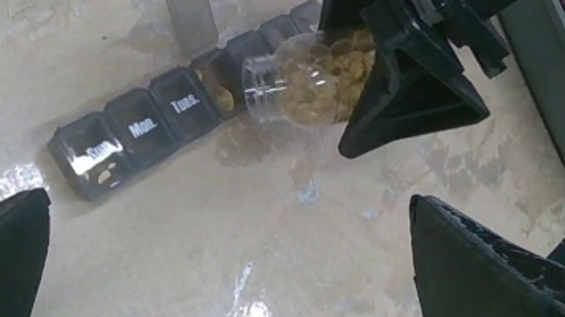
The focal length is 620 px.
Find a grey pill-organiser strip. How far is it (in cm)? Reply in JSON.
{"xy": [115, 143], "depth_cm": 30.4}
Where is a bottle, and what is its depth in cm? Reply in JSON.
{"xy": [308, 84], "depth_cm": 31.0}
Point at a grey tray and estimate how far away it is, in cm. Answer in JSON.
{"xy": [545, 45], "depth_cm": 50.7}
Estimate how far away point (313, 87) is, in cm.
30.9
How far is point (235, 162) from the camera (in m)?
0.363
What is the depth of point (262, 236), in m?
0.356
